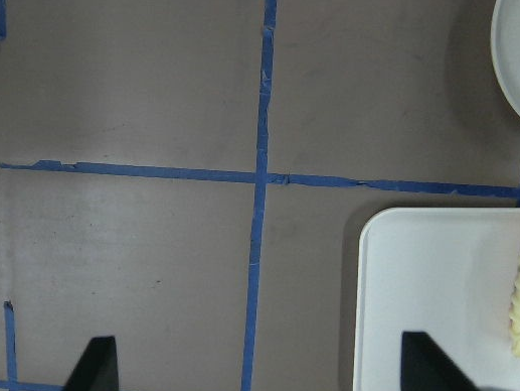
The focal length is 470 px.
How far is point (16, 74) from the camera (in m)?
0.433
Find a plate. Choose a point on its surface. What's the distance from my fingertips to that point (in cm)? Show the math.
Where the fingertips would meet: pixel (255, 344), depth ≈ 16.0 cm
Plate: pixel (437, 268), depth ≈ 43.8 cm
Ahead = object depth - fingertip depth = 43.8 - 16.0 = 27.8 cm
Right of the fingertips ≈ 19.0 cm
Down from the fingertips ≈ 3.0 cm
Straight-line distance = sqrt(ahead^2 + right^2 + down^2) = sqrt(27.8^2 + 19.0^2 + 3.0^2) = 33.8 cm
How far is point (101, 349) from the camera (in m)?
0.135
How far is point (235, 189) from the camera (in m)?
0.439
